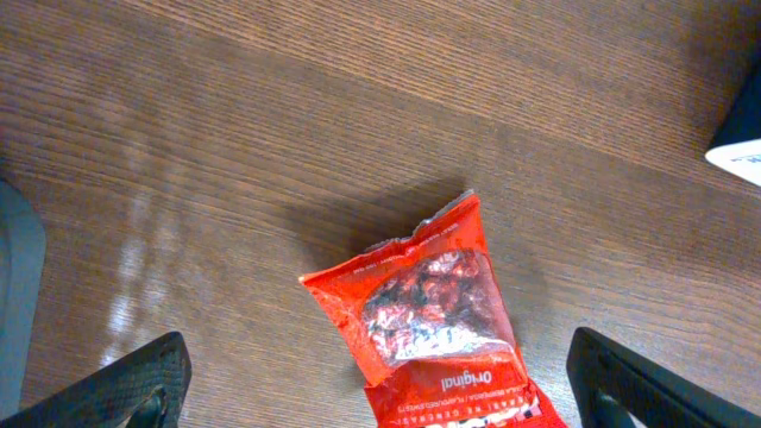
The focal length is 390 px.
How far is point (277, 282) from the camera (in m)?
0.242
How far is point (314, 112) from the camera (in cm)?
22.8
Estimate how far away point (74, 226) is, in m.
0.228
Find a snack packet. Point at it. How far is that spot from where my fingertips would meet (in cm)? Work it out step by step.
Where the fingertips would meet: at (377, 351), depth ≈ 9.5 cm
Snack packet: at (410, 297), depth ≈ 21.3 cm
Ahead = object depth - fingertip depth = 21.3 - 9.5 = 11.8 cm
Right of the fingertips ≈ 1.7 cm
Down from the fingertips ≈ 1.2 cm
Total distance = √(ahead² + right² + down²) = √(11.8² + 1.7² + 1.2²) = 12.0 cm
